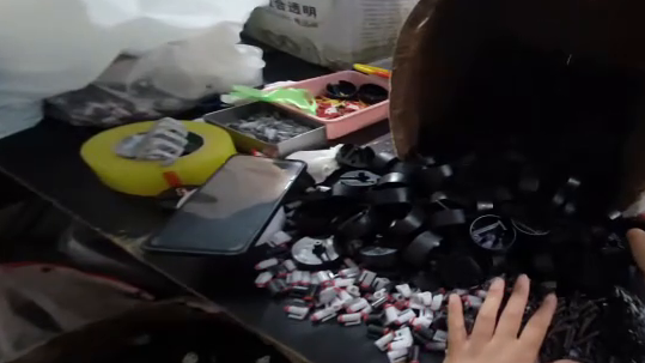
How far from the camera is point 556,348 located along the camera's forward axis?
312 mm

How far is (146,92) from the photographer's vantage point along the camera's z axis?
0.696 meters

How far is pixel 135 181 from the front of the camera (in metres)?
0.551

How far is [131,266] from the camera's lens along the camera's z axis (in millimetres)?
779

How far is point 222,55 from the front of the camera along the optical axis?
655mm

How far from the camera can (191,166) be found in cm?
53.0

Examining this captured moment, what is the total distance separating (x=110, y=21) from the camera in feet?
1.761

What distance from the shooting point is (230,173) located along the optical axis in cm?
80.5
